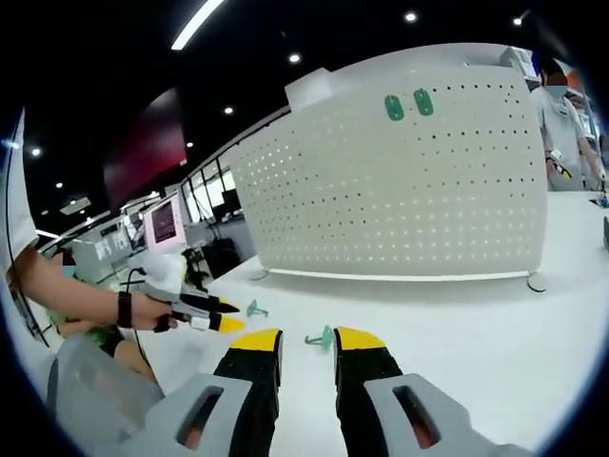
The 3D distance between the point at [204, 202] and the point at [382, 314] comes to 6090 mm.
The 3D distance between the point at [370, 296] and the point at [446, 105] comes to 360 mm.
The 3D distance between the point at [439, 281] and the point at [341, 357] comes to 339 mm.
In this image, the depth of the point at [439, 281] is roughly 316 mm.
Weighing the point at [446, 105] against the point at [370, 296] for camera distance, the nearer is the point at [446, 105].
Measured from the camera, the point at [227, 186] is 4981 mm away.
